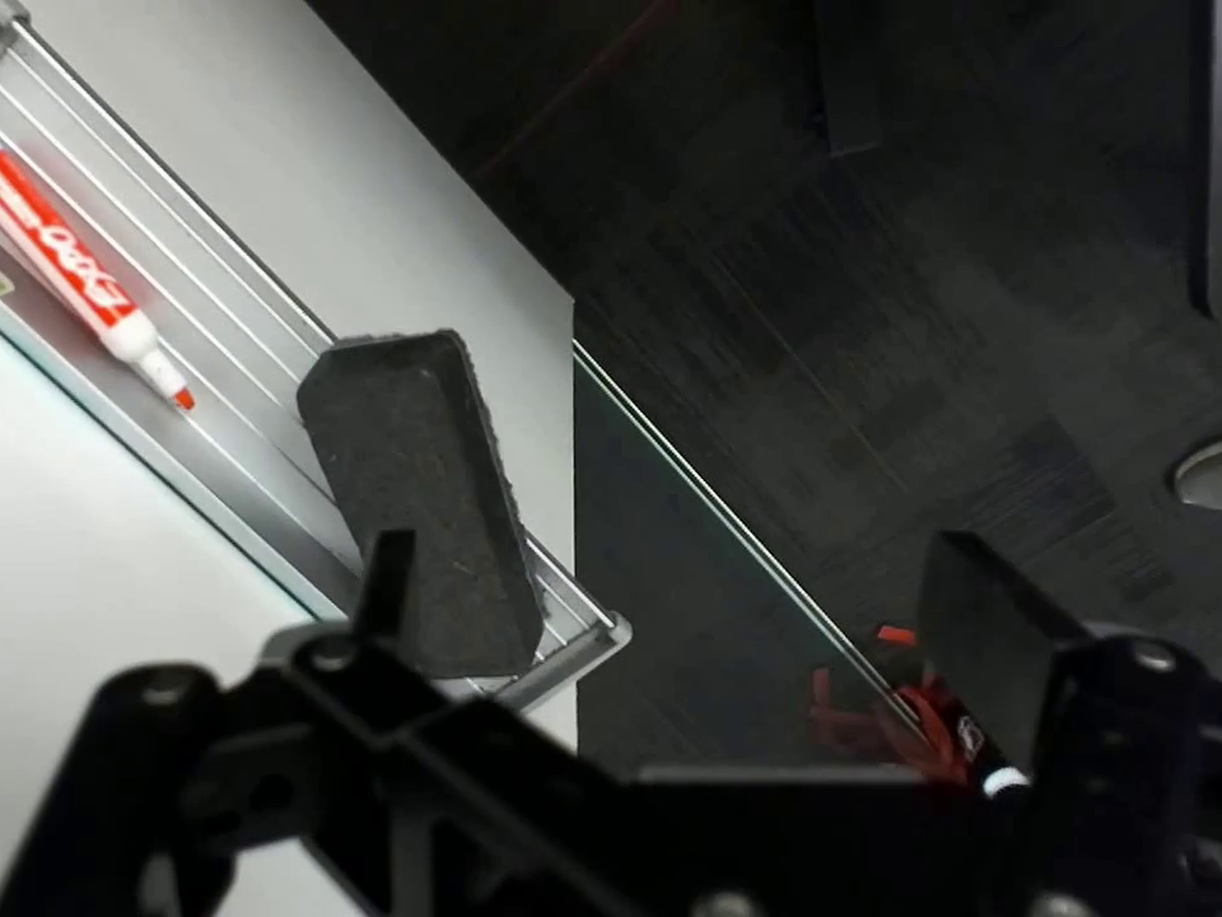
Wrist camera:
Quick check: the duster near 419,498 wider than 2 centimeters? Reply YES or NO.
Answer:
YES
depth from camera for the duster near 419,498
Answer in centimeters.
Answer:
30.6
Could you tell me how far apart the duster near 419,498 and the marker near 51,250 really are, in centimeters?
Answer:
14.5
